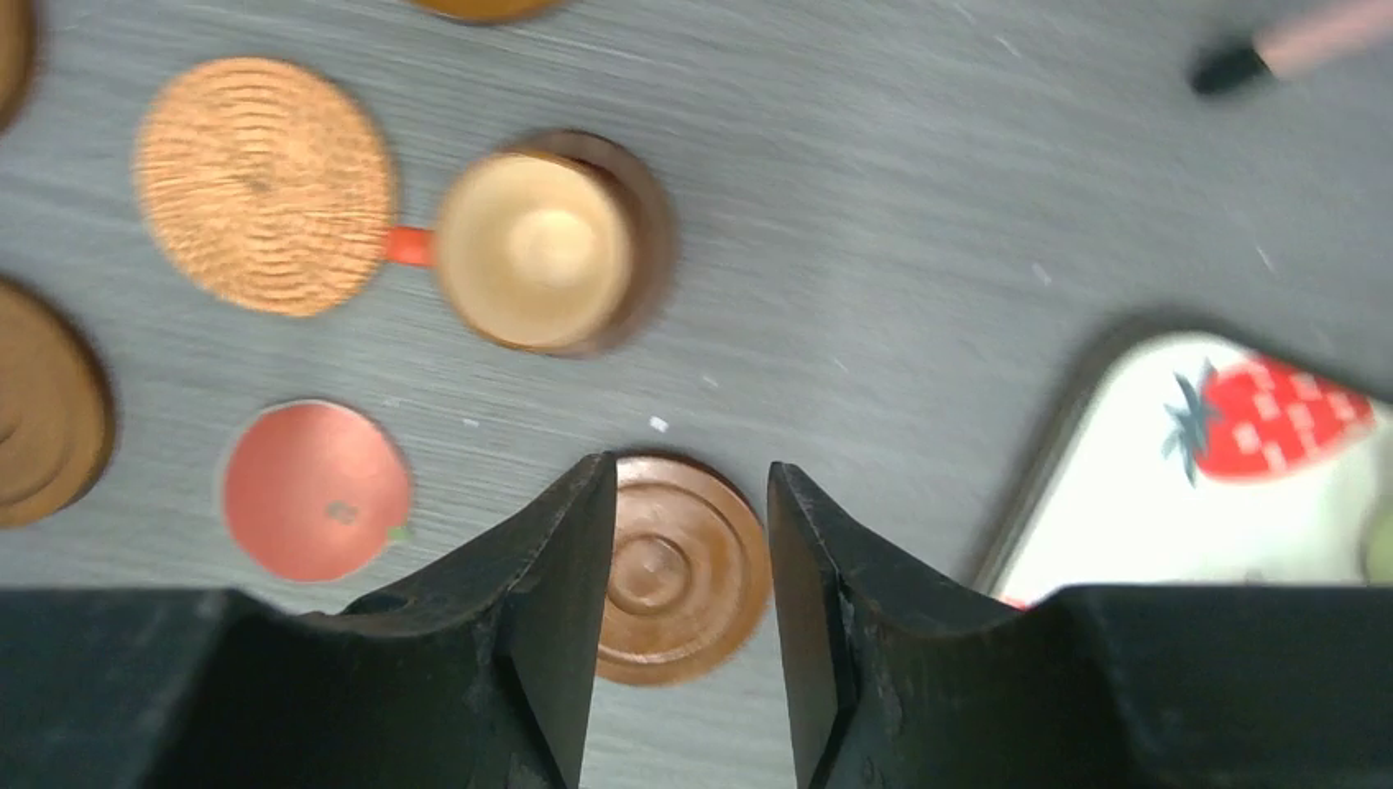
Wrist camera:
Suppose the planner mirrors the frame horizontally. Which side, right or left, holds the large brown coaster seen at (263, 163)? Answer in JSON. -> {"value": "right"}
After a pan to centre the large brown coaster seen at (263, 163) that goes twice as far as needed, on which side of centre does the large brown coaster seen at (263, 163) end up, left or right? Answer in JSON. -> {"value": "right"}
